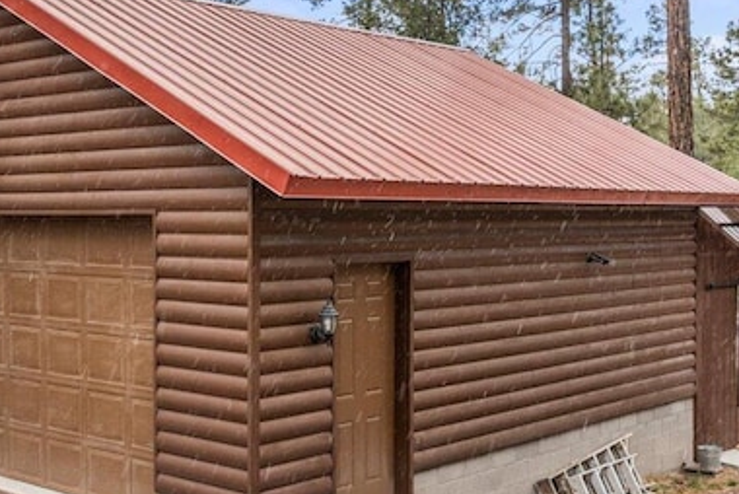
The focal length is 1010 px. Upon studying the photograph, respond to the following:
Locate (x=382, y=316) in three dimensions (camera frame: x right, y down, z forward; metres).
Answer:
(0.09, 0.53, 7.78)

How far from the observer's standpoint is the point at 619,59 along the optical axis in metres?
28.0

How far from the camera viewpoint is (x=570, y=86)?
23.8 meters

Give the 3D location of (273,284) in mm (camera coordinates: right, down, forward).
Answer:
(-636, 250, 6666)

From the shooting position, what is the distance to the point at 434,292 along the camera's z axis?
803 centimetres

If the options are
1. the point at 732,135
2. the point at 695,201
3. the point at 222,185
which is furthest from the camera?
the point at 732,135

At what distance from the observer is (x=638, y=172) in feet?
33.0

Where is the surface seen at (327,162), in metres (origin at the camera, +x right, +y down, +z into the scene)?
(-0.27, -0.54, 6.41)

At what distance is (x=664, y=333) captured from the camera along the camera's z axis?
11122 millimetres

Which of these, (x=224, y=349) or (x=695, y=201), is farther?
(x=695, y=201)

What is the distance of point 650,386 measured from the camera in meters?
10.9

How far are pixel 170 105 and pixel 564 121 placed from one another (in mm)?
5985

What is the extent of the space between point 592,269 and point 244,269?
4.45 metres

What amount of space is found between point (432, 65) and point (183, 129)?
5548mm

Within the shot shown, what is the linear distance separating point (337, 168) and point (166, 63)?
1819 millimetres

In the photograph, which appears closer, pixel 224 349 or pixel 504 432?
pixel 224 349

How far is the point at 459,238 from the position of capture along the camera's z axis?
824cm

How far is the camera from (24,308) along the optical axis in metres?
8.53

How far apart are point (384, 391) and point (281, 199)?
1.98m

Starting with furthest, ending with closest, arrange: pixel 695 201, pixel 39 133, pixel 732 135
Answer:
pixel 732 135, pixel 695 201, pixel 39 133

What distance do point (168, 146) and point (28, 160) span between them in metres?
1.71

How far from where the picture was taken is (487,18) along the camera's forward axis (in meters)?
24.5
